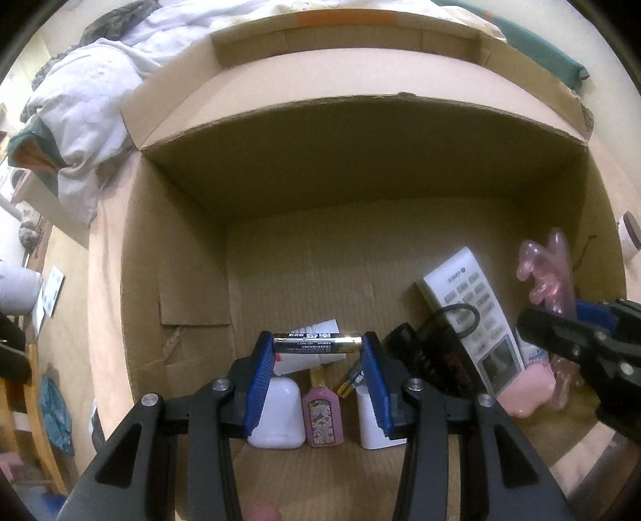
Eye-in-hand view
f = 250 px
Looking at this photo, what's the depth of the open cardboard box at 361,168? 134 mm
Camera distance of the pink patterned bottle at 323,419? 146 mm
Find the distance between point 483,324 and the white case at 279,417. 154 mm
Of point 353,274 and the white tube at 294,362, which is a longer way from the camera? point 353,274
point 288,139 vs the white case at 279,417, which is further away the white case at 279,417
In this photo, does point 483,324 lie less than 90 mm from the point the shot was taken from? no
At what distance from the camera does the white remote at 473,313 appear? 144 mm
